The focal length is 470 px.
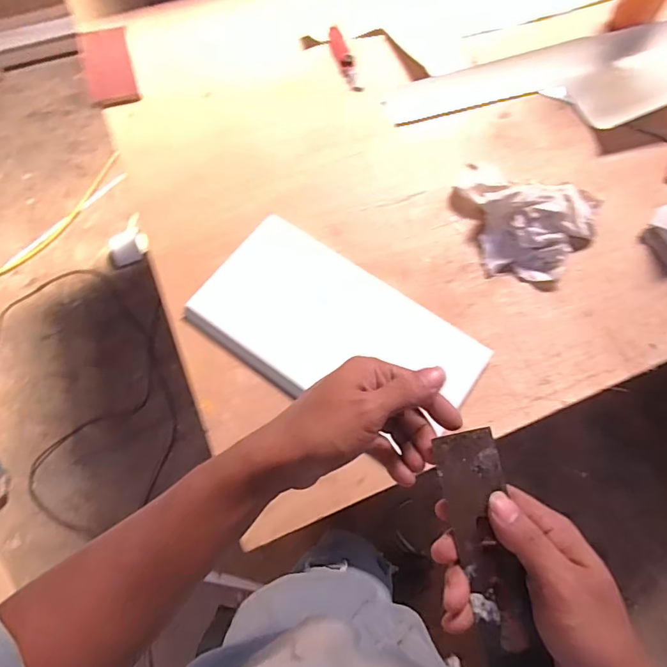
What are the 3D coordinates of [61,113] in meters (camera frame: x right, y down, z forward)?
(-1.107, -0.894, 1.917)

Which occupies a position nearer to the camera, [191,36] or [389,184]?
[389,184]

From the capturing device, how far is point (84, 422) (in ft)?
4.782

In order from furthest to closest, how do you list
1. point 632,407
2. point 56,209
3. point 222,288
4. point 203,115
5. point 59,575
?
point 56,209
point 632,407
point 203,115
point 222,288
point 59,575

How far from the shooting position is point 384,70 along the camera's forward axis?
0.881 metres

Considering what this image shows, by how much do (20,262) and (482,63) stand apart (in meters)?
1.599

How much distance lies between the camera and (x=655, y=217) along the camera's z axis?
735mm

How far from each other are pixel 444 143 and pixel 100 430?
1.264 meters

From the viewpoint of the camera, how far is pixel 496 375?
64.1 cm

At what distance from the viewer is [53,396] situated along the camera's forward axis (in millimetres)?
1489

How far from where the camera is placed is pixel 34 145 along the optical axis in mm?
1886

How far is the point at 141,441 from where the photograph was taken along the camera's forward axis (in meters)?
1.435

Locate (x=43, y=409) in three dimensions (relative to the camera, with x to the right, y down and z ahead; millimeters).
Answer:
(-903, 235, 1468)

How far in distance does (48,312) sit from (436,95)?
1382mm

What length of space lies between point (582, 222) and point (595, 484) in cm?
77.6

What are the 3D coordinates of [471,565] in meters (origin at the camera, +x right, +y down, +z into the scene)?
(0.093, 0.156, 0.318)

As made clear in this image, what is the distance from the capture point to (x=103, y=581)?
0.284 m

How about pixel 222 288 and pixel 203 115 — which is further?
pixel 203 115

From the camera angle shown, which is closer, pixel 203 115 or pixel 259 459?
pixel 259 459

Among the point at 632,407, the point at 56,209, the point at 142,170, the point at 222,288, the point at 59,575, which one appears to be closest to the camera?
the point at 59,575

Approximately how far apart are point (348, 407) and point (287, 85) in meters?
0.794

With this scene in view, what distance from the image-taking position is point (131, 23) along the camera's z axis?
36.07 inches

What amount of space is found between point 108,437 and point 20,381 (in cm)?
35.0
